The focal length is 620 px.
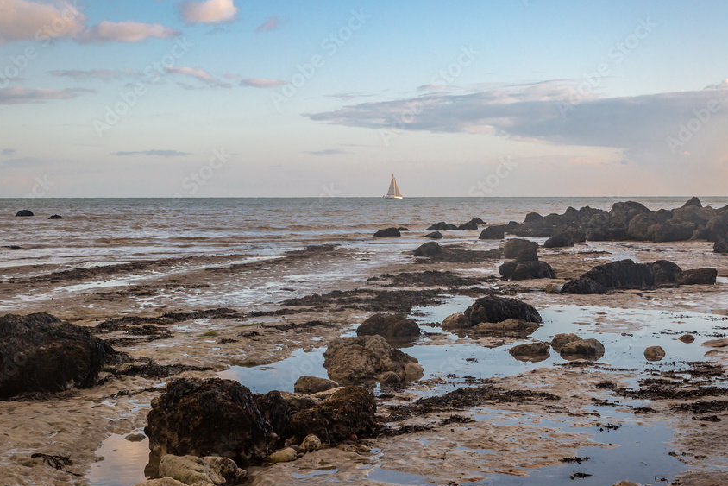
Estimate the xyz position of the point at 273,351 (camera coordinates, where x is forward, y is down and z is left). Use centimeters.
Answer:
(1217, 213, 178)

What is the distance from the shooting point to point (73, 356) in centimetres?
957

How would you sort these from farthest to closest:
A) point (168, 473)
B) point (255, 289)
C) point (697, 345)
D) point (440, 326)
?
1. point (255, 289)
2. point (440, 326)
3. point (697, 345)
4. point (168, 473)

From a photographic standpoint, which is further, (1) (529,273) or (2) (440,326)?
(1) (529,273)

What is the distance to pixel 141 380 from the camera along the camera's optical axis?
1004 cm

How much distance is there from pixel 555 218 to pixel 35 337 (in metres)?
50.5

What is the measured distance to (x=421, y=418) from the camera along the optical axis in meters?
8.22

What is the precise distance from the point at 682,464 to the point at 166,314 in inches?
505

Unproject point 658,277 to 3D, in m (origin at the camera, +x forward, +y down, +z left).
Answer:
(20.88, 1.17, -9.97)

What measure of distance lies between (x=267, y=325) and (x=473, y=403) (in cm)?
679

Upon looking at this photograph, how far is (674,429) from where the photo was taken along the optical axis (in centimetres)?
756

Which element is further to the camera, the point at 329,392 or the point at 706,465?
the point at 329,392

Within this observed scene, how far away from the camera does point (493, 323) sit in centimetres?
1392

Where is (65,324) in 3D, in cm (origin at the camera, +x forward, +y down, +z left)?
(1027, 133, 492)

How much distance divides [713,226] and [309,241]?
2788 centimetres

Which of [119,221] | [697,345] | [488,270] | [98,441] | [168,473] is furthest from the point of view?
[119,221]

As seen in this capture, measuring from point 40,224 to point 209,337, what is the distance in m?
61.5

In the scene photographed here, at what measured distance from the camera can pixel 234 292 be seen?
20.6 metres

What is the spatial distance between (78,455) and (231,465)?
1.90 meters

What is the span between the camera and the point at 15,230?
178 ft

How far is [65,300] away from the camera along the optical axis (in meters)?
18.4

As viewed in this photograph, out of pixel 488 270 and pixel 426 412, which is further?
pixel 488 270

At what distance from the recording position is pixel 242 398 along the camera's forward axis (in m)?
7.37
